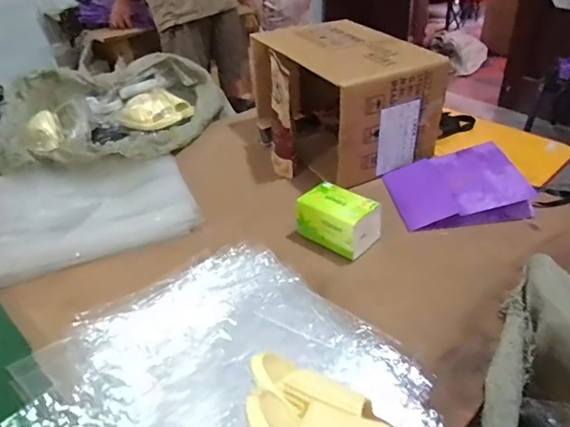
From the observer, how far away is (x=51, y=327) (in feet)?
2.415

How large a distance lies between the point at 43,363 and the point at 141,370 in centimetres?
14.1

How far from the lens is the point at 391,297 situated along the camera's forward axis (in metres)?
1.009

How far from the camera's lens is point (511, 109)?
8.065 feet

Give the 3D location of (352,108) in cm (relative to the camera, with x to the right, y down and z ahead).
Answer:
(12.9, -19.8, 86.1)

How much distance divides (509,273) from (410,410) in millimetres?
373

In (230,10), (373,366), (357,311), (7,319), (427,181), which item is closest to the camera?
(373,366)

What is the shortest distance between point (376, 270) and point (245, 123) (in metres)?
0.511

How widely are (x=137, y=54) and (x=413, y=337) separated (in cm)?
167.6

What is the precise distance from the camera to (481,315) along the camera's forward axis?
70.1 cm

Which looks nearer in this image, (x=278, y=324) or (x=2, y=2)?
(x=278, y=324)

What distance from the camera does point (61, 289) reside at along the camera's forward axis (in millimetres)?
781

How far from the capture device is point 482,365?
1.987 feet

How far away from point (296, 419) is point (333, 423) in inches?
1.39

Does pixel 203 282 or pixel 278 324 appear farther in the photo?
pixel 203 282

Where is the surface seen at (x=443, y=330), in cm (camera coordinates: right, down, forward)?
(34.1, 25.2, 94.9)

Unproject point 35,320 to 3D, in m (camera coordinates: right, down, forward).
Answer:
(-0.370, 0.162, 0.739)

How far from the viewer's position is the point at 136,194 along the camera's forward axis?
37.56 inches

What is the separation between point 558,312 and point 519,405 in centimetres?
13.8

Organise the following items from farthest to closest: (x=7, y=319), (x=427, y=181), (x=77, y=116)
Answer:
(x=77, y=116) → (x=427, y=181) → (x=7, y=319)

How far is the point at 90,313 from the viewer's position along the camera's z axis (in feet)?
2.285

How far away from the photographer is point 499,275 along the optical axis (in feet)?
2.647

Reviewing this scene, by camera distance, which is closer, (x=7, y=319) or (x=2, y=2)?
(x=7, y=319)
